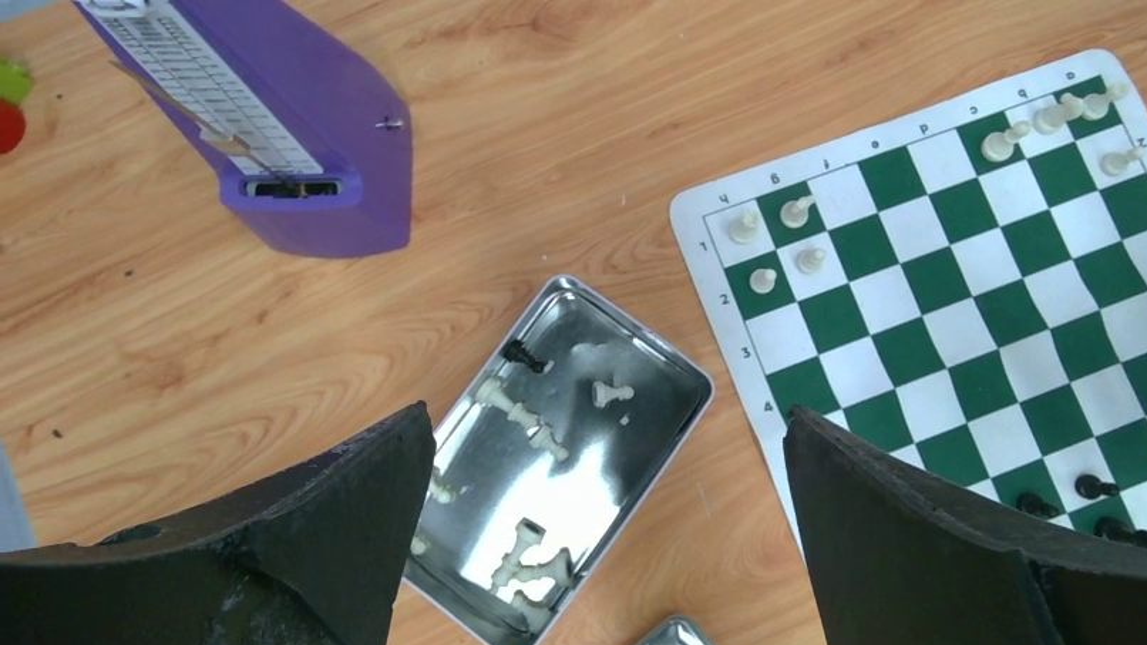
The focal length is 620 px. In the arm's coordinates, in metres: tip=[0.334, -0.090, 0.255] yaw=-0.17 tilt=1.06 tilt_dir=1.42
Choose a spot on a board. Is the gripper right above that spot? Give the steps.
Board: at (986, 335)
Spot straight below the gripper: (619, 438)
Offset right in the image ≈ 0.238 m
Offset up in the image ≈ 0.067 m
Image right, in the arm's axes = (cos(yaw), sin(yaw)) = (cos(-0.17), sin(-0.17)) = (0.986, -0.169)
Image up, in the arm's axes = (-sin(yaw), cos(yaw)) = (0.169, 0.986)
Move = offset right * image right + offset up * image up = 0.238 * (0.986, -0.169) + 0.067 * (0.169, 0.986) = (0.246, 0.026) m
Goal = tip + move = (0.334, -0.090) + (0.246, 0.026) = (0.580, -0.064) m
Length of the move = sqrt(0.246^2 + 0.026^2) = 0.247 m
Lined up (within 0.02 m)? 0.247 >= 0.02, so no
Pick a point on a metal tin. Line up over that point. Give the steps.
Metal tin: at (504, 483)
Spot straight below the gripper: (619, 438)
Offset right in the image ≈ -0.072 m
Offset up in the image ≈ -0.029 m
Image right, in the arm's axes = (cos(yaw), sin(yaw)) = (cos(-0.17), sin(-0.17)) = (0.986, -0.169)
Image up, in the arm's axes = (-sin(yaw), cos(yaw)) = (0.169, 0.986)
Move = offset right * image right + offset up * image up = -0.072 * (0.986, -0.169) + (-0.029) * (0.169, 0.986) = (-0.076, -0.016) m
Goal = tip + move = (0.334, -0.090) + (-0.076, -0.016) = (0.258, -0.106) m
Length of the move = sqrt((-0.076)^2 + (-0.016)^2) = 0.078 m
Already lined up (within 0.02 m)? 0.078 >= 0.02, so no
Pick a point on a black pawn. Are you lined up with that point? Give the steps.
Black pawn: at (1092, 487)
Spot straight below the gripper: (619, 438)
Offset right in the image ≈ 0.295 m
Offset up in the image ≈ -0.029 m
Image right, in the arm's axes = (cos(yaw), sin(yaw)) = (cos(-0.17), sin(-0.17)) = (0.986, -0.169)
Image up, in the arm's axes = (-sin(yaw), cos(yaw)) = (0.169, 0.986)
Move = offset right * image right + offset up * image up = 0.295 * (0.986, -0.169) + (-0.029) * (0.169, 0.986) = (0.286, -0.078) m
Goal = tip + move = (0.334, -0.090) + (0.286, -0.078) = (0.620, -0.168) m
Length of the move = sqrt(0.286^2 + (-0.078)^2) = 0.296 m
Lined up (within 0.02 m)? 0.296 >= 0.02, so no
